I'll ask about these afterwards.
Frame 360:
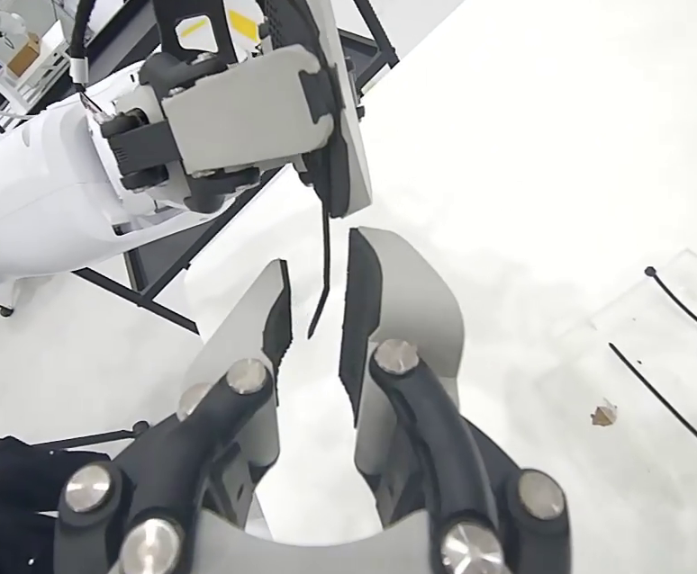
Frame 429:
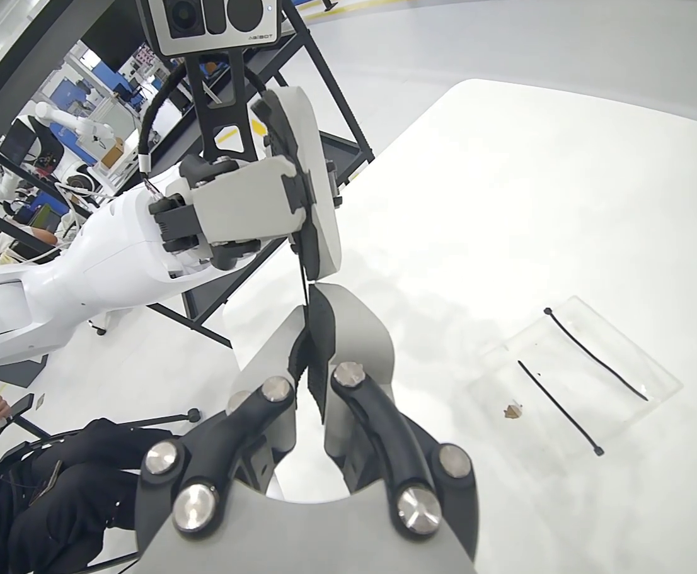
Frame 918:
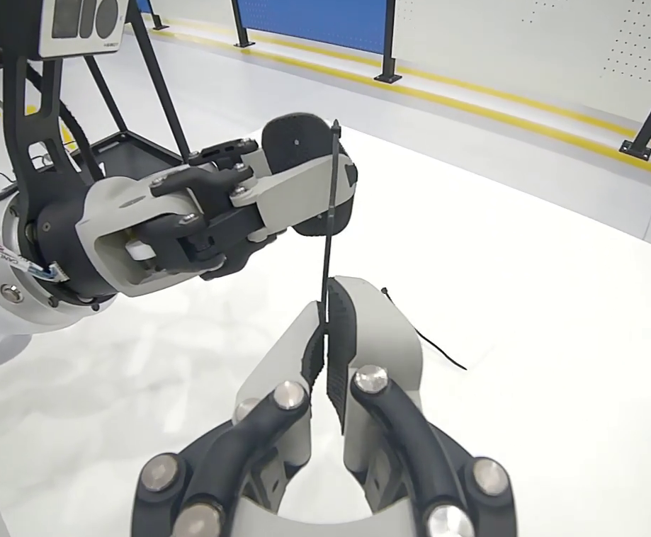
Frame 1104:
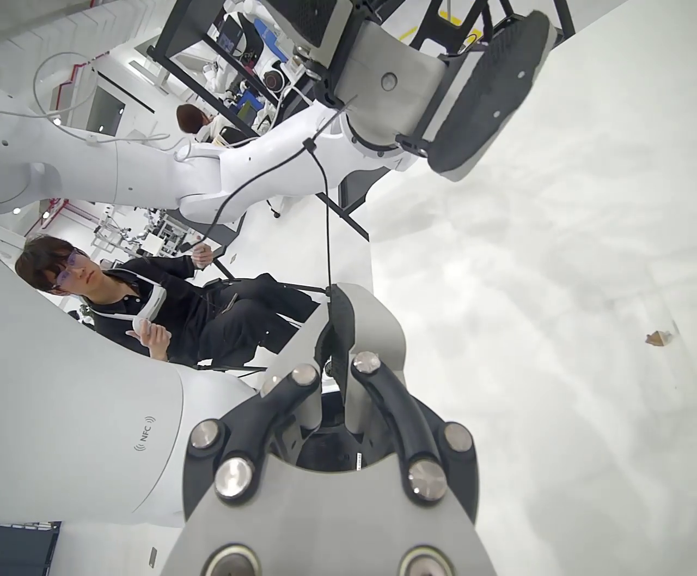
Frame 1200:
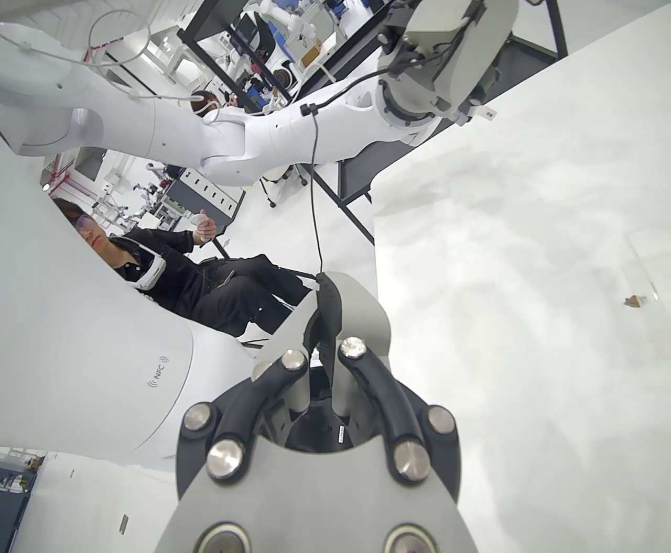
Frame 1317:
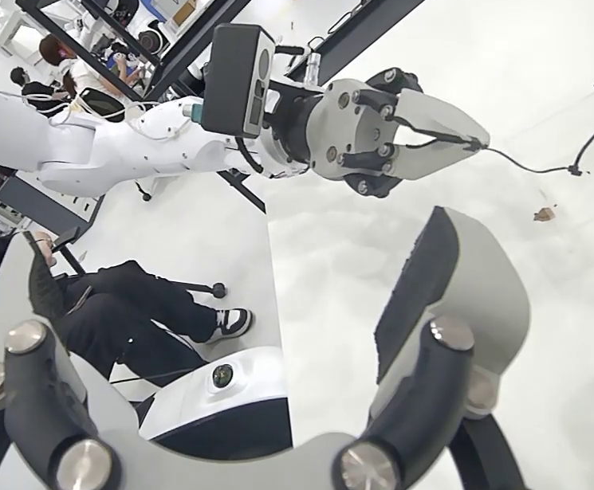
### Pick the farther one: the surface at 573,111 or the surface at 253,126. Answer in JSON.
{"estimate": "surface at 573,111"}

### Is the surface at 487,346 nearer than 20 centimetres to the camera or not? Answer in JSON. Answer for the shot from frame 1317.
{"estimate": true}

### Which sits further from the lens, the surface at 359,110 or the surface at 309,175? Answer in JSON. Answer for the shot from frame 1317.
{"estimate": "surface at 309,175"}

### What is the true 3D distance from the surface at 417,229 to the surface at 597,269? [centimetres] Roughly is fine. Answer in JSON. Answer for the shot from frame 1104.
{"estimate_cm": 21}

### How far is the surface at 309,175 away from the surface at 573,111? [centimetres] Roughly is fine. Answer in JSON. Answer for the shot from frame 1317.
{"estimate_cm": 28}

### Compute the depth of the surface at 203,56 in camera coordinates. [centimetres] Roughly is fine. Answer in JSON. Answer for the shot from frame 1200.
{"estimate_cm": 66}

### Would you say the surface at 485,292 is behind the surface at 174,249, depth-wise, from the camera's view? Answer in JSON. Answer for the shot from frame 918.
{"estimate": true}

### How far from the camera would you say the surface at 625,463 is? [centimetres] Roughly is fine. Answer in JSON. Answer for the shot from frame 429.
{"estimate_cm": 22}

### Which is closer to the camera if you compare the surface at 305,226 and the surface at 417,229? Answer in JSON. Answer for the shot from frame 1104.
{"estimate": "surface at 417,229"}

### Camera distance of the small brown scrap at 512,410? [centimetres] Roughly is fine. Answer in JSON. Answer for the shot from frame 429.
{"estimate_cm": 27}

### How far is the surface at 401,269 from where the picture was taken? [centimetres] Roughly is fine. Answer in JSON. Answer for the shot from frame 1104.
{"estimate_cm": 37}

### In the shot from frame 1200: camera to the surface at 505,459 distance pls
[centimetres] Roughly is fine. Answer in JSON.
{"estimate_cm": 20}

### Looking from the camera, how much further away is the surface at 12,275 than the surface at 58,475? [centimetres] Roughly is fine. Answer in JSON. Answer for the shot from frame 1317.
{"estimate_cm": 4}

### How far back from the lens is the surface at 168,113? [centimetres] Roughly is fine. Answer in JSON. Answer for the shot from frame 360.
{"estimate_cm": 10}

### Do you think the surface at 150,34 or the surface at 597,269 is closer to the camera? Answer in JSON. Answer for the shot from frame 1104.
{"estimate": "surface at 597,269"}

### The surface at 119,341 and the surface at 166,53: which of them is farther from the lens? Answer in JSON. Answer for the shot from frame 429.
{"estimate": "surface at 119,341"}

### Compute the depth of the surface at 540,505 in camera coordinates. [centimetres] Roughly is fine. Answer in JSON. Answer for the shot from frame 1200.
{"estimate_cm": 17}

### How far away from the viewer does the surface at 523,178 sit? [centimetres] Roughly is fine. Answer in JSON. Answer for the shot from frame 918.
{"estimate_cm": 155}

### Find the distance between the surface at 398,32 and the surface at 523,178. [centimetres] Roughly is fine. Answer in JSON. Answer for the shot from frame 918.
{"estimate_cm": 143}

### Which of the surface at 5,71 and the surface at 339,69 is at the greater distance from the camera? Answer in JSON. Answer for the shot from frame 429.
{"estimate": "surface at 339,69"}

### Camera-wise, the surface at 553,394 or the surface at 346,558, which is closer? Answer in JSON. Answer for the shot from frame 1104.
{"estimate": "surface at 346,558"}

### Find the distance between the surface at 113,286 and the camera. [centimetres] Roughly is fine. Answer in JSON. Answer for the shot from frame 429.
{"estimate_cm": 27}

